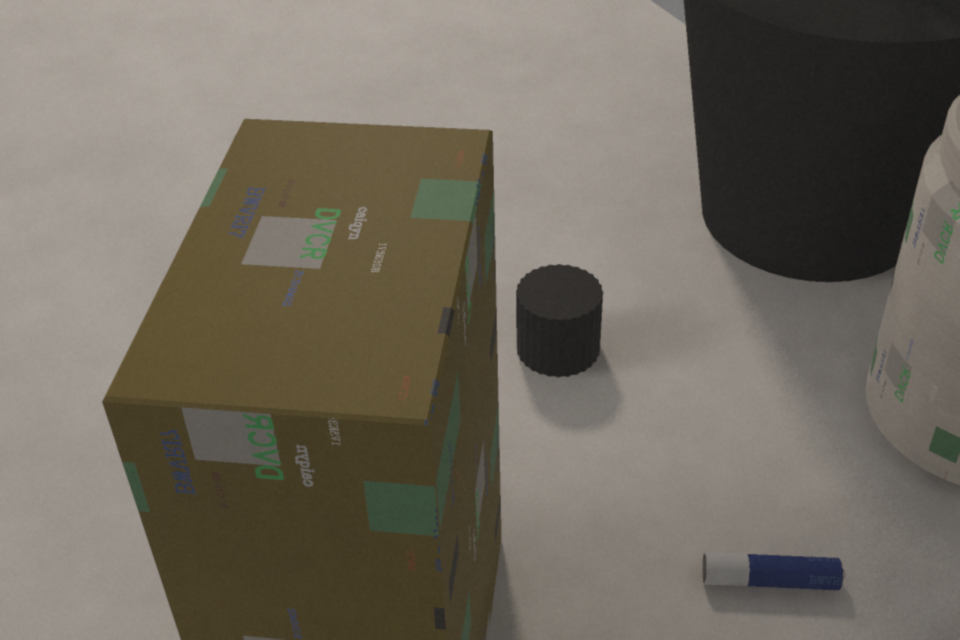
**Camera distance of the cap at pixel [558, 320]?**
around 45.4 centimetres

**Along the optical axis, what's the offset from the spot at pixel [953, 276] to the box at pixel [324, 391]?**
around -14.3 centimetres

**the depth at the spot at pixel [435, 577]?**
around 26.0 centimetres

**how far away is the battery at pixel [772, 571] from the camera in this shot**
around 39.0 centimetres

